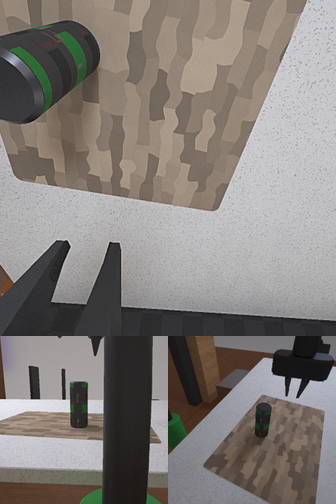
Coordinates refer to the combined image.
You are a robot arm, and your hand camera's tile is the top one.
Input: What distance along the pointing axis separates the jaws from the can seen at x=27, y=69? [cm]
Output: About 8.6 cm
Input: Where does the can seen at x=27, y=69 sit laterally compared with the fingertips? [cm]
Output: 5.1 cm to the left
